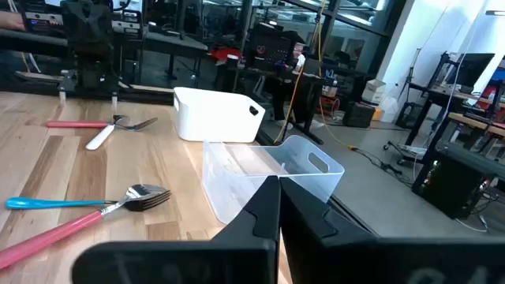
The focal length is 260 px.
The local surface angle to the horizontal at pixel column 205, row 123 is 85 degrees.
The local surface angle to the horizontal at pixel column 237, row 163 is 1 degree.
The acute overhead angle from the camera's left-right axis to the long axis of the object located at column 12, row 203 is 19 degrees.
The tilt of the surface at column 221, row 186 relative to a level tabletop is 87 degrees.
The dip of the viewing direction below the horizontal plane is 23 degrees.
